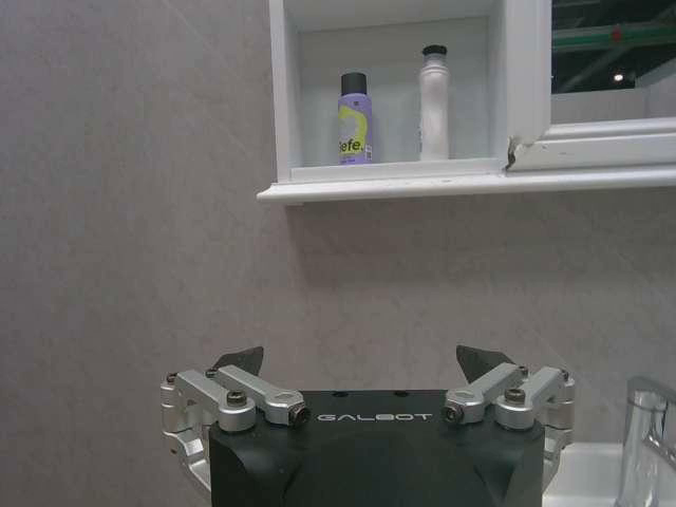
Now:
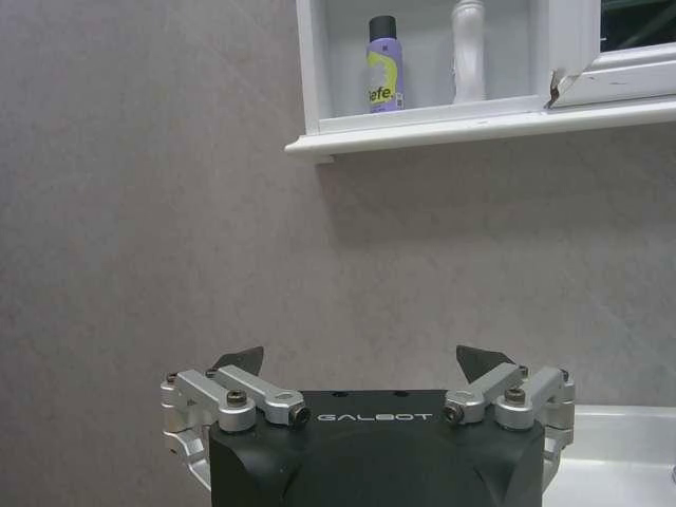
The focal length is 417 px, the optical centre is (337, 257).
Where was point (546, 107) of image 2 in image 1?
[504, 170]
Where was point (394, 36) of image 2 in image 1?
[365, 92]
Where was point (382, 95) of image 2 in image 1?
[353, 147]
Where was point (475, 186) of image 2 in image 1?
[438, 233]
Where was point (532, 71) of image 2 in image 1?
[491, 132]
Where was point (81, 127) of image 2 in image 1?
[41, 156]
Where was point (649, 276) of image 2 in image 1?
[592, 321]
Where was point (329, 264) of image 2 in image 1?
[295, 304]
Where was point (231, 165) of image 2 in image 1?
[200, 202]
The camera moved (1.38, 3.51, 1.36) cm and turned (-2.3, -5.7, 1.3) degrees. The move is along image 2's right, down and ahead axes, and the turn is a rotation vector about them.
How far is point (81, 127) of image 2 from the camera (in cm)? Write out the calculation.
In image 1: (41, 156)
Lens distortion: small
With the camera's turn undone = (41, 156) rotated by (2.3, 5.7, -1.3) degrees = (95, 151)
Shift in y = 151 - 127 = 24 px
Pixels from centre = 151 - 257 = -106 px
Depth = (focal length · move down - pixels from centre · move ahead) / shift = (417 · 3.51 - (-106) · 1.36) / 24 = (1463.67 - (-144.16)) / 24 = 1607.83 / 24 = 67.0 cm
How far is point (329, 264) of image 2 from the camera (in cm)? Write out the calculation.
In image 1: (295, 304)
Lens distortion: small
With the camera's turn undone = (295, 304) rotated by (2.3, 5.7, -1.3) degrees = (338, 287)
Shift in y = 287 - 264 = 23 px
Pixels from centre = 287 - 257 = 30 px
Depth = (focal length · move down - pixels from centre · move ahead) / shift = (417 · 3.51 - 30 · 1.36) / 23 = (1463.67 - 40.8) / 23 = 1422.87 / 23 = 61.9 cm
